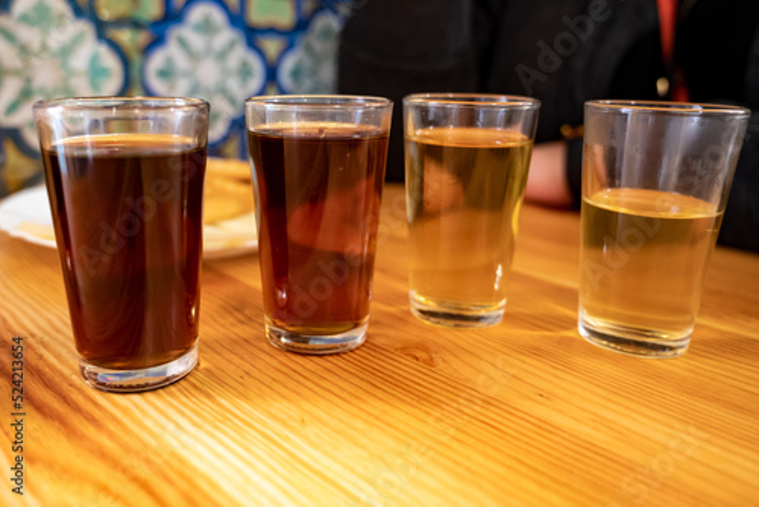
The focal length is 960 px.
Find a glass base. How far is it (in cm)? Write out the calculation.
Pixel: (138, 375)
Edges: (85, 381), (196, 363)
Size in the image = sqrt((196 - 85)^2 + (381 - 363)^2) = 112 px
Actual size ≈ 4.8 cm
Depth = focal length * actual size / size in the image = 960 * 4.8 / 112 = 41.1 cm
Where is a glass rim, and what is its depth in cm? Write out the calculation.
Pixel: (120, 102)
Edges: (34, 105), (208, 103)
Size in the image = sqrt((208 - 34)^2 + (105 - 103)^2) = 174 px
Actual size ≈ 7.3 cm
Depth = focal length * actual size / size in the image = 960 * 7.3 / 174 = 40.3 cm
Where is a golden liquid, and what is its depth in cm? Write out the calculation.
Pixel: (463, 211)
Edges: (456, 304), (471, 128)
Size in the image = sqrt((471 - 456)^2 + (304 - 128)^2) = 177 px
Actual size ≈ 9.0 cm
Depth = focal length * actual size / size in the image = 960 * 9.0 / 177 = 48.8 cm
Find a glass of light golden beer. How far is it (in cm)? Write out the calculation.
Pixel: (651, 219)
Edges: (627, 352), (673, 103)
Size in the image = sqrt((673 - 627)^2 + (352 - 103)^2) = 253 px
Actual size ≈ 12.0 cm
Depth = focal length * actual size / size in the image = 960 * 12.0 / 253 = 45.5 cm
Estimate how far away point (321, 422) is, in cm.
39.3
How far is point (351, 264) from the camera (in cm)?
45.1
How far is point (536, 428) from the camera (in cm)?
39.2
